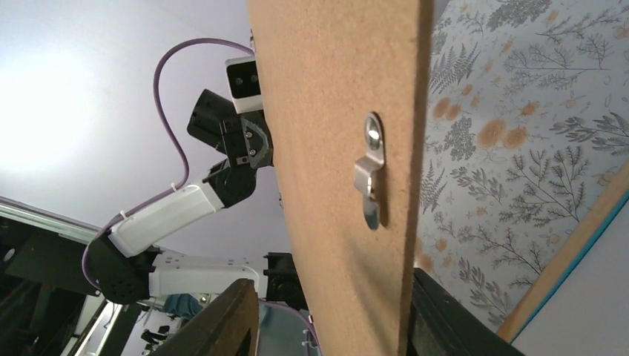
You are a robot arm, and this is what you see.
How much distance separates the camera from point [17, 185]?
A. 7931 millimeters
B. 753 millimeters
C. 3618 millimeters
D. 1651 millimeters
B.

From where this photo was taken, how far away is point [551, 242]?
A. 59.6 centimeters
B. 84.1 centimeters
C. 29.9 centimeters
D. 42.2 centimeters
C.

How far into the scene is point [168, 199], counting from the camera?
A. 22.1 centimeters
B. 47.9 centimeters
B.

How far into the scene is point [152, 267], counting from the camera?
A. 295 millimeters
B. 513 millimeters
B.

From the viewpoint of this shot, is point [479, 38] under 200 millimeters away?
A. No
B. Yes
A.

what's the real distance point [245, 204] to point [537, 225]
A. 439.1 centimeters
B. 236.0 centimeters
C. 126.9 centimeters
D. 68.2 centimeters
D.

